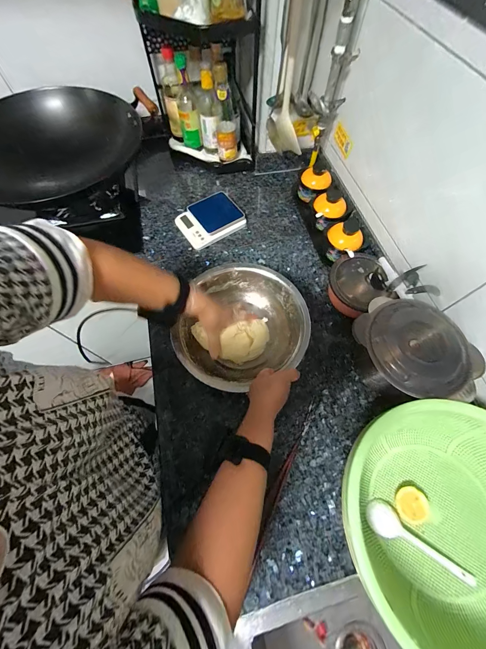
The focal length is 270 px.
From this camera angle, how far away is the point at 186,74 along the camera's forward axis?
2.170 feet

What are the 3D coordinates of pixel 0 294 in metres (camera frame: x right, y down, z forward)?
(-0.200, -0.027, 0.222)

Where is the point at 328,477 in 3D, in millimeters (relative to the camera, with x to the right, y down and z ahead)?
(164, 286, 527)

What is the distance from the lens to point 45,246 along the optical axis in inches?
11.31

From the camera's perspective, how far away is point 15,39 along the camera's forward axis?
2.315ft

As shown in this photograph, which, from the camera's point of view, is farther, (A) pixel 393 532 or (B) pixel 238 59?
(B) pixel 238 59

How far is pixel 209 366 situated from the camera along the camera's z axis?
1.945 ft

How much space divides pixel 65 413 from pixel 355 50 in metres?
0.88

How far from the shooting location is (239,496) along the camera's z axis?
1.157ft

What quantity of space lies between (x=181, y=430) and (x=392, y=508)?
15.76 inches

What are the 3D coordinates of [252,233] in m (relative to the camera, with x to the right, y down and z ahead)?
(0.031, -0.272, 0.755)

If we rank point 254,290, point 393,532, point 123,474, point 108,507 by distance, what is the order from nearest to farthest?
point 108,507 → point 123,474 → point 393,532 → point 254,290

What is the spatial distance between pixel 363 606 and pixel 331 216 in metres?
0.92

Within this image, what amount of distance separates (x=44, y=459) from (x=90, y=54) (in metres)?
1.15

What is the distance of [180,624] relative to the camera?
26.2 centimetres

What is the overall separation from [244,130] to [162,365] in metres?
0.76

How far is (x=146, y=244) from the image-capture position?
74.1cm

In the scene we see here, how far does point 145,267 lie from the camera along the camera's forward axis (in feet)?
1.23

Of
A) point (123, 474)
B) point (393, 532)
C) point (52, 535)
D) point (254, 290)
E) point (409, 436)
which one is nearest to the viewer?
point (52, 535)

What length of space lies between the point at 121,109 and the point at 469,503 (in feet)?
3.96

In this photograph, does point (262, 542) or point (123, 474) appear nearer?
point (123, 474)

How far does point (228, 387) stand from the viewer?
509 mm

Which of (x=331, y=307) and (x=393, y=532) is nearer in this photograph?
(x=393, y=532)
